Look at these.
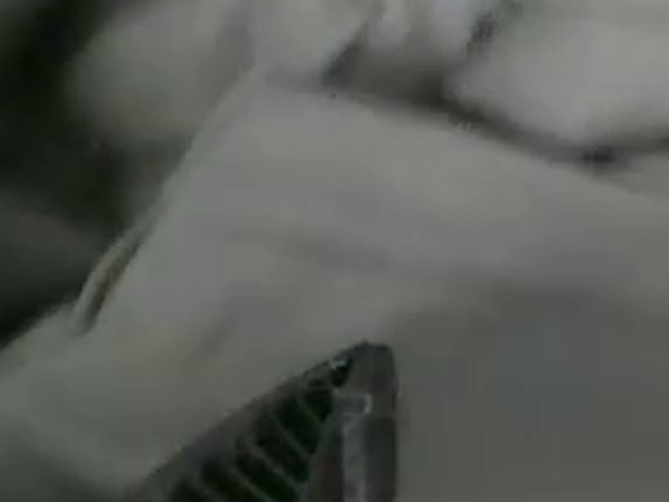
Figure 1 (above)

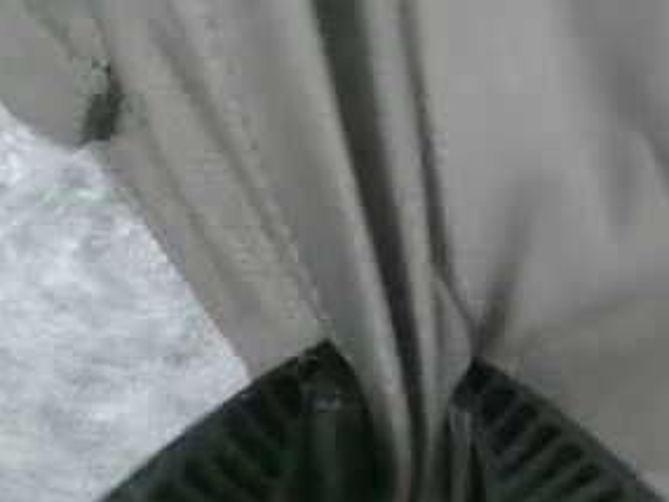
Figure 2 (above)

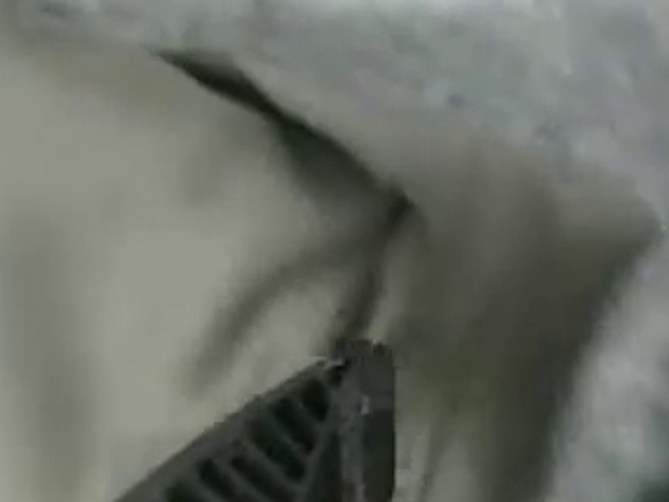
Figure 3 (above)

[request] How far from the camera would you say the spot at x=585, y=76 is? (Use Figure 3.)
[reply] 14.2 centimetres from the camera.
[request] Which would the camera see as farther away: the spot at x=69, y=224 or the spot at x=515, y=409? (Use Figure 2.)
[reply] The spot at x=69, y=224, by depth.
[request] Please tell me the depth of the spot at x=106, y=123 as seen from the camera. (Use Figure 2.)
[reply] 16.8 centimetres from the camera.
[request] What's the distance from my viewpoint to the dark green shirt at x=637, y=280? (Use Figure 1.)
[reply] 13.7 centimetres, roughly.
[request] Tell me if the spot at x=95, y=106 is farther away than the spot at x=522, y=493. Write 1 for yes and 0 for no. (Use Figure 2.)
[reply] 1
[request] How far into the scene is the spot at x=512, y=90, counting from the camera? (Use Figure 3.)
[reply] The depth is 14.3 centimetres.
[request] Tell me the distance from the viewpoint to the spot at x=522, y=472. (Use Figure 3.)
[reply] Estimated at 16.0 centimetres.
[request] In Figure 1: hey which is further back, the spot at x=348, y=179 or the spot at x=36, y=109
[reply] I think the spot at x=36, y=109.
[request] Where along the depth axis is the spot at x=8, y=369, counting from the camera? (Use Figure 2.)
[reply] Approximately 19.1 centimetres.
